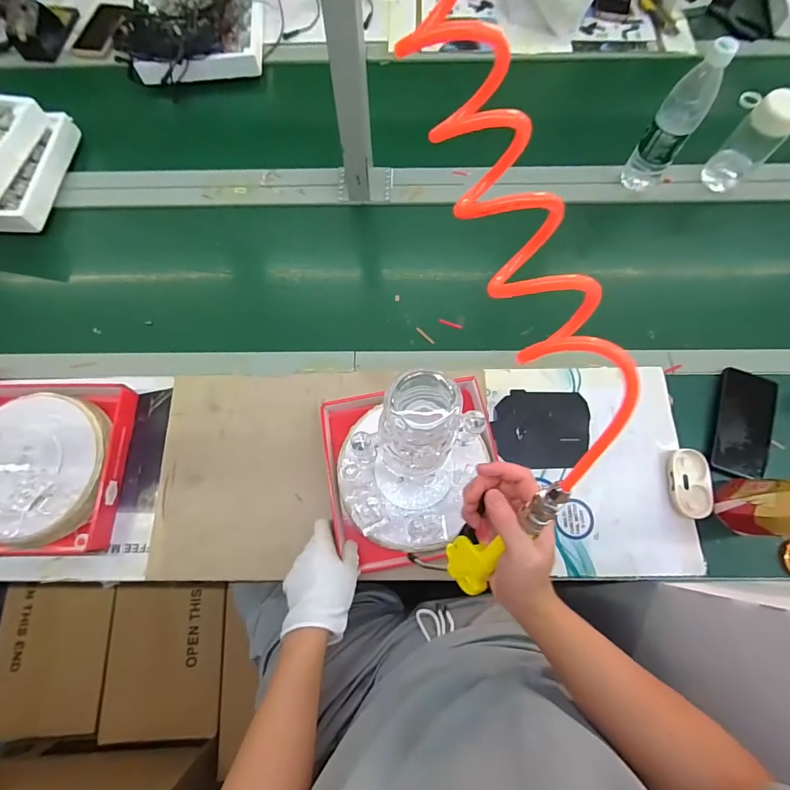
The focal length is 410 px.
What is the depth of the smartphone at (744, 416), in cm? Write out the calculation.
Opposite edges: (749, 372), (737, 477)
Actual size across the line of sight ≈ 15.9 cm
Apparent size = sqrt((749 - 737)^2 + (477 - 372)^2) = 106 px
Distance from the camera = focal length * actual size / apparent size = 410 * 15.9 / 106 = 61.5 cm
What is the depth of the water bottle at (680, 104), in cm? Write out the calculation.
Opposite edges: (735, 38), (627, 187)
Actual size across the line of sight ≈ 29.2 cm
Apparent size = sqrt((735 - 627)^2 + (187 - 38)^2) = 184 px
Distance from the camera = focal length * actual size / apparent size = 410 * 29.2 / 184 = 65.1 cm
